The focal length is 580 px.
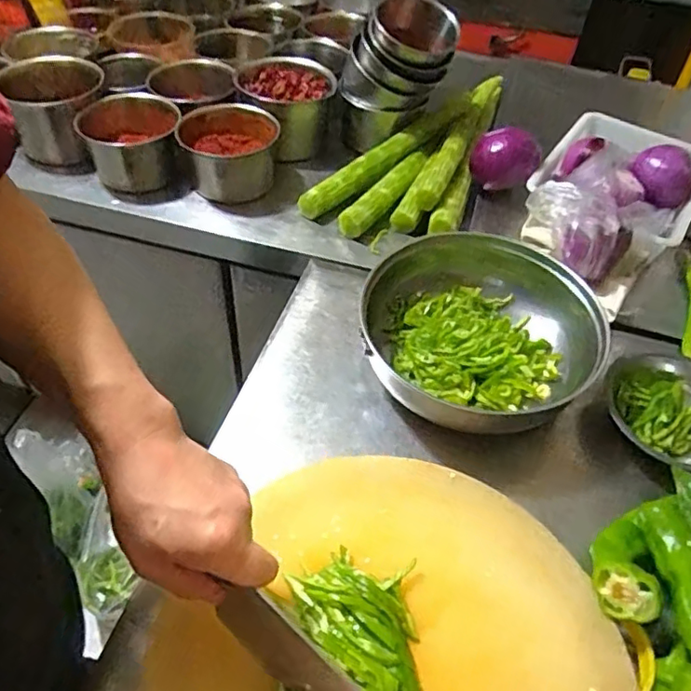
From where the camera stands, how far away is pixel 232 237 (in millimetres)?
823

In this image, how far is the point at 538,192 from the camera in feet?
2.403

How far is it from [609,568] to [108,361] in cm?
41.2

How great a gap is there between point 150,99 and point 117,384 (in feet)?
2.173

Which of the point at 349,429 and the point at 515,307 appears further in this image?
the point at 515,307

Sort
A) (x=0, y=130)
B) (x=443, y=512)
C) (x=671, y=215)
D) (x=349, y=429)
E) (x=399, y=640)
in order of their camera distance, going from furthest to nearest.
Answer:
(x=671, y=215)
(x=349, y=429)
(x=443, y=512)
(x=399, y=640)
(x=0, y=130)

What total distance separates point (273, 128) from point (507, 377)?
530mm

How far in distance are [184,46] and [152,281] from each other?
1.494 ft

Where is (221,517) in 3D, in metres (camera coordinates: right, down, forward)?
(-0.077, 0.106, 0.355)

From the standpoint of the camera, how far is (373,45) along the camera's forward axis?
0.850 m

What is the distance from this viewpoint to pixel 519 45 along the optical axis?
1.645 m

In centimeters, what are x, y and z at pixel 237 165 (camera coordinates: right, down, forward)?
(-15.8, -26.3, 83.9)

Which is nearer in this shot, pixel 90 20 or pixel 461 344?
pixel 461 344

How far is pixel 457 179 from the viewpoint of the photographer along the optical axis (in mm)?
833

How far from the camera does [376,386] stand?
0.643m

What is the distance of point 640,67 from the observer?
1.860m

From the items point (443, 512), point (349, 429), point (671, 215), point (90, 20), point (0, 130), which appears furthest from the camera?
point (90, 20)

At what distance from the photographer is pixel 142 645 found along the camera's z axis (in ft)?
1.537

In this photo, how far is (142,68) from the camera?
0.978 metres

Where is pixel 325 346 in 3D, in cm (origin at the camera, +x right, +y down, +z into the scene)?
(-2.4, 0.2, 67.9)

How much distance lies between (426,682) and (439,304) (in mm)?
415

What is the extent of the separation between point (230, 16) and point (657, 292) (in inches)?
36.92

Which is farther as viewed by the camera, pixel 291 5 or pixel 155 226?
pixel 291 5
